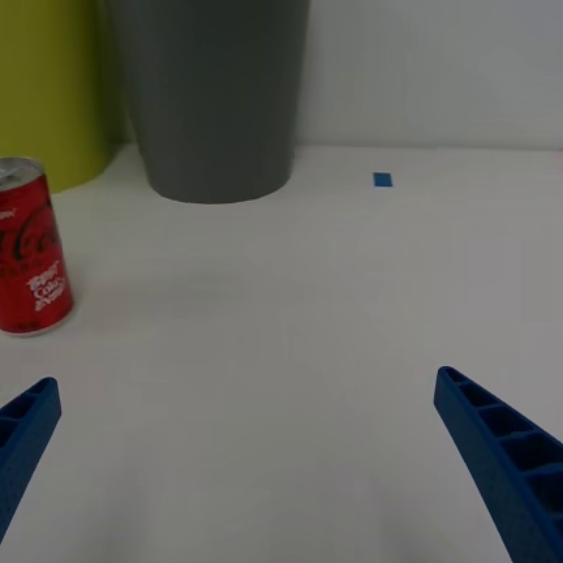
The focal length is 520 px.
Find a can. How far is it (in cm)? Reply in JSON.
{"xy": [12, 246], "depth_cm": 29.1}
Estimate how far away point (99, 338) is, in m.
0.322
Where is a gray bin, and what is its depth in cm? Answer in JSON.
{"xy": [210, 63], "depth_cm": 42.0}
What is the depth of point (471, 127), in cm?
61.0
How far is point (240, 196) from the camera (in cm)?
49.3
